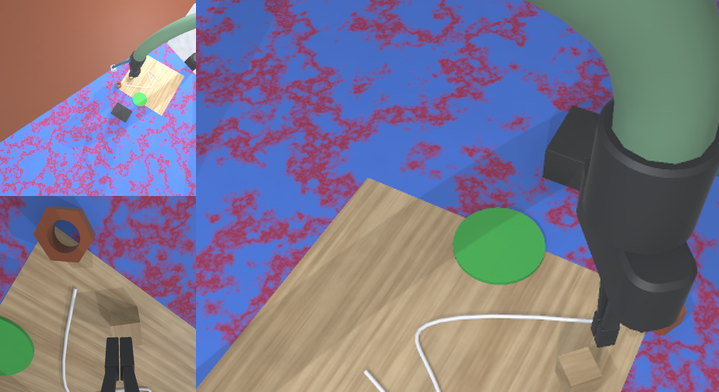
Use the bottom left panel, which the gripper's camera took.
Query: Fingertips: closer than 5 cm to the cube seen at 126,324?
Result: Yes.
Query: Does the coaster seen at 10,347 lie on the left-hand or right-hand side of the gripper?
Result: Left.
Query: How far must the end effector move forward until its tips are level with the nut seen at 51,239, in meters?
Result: About 0.044 m.
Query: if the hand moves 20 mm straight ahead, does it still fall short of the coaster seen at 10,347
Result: Yes.
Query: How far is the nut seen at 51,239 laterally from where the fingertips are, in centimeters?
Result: 5.3 cm to the left.
